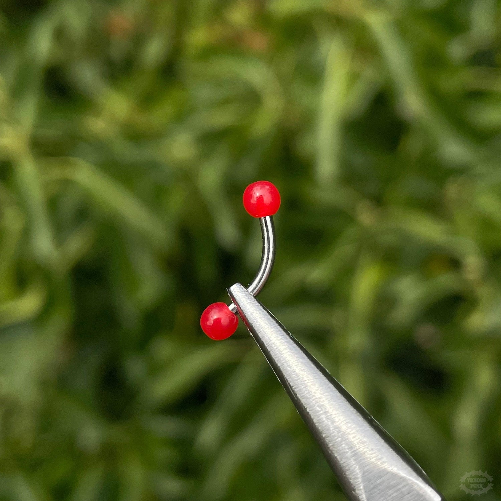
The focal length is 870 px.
The eyebrow piercing jewelry near 264,211 appears at a camera distance of 0.07 m.
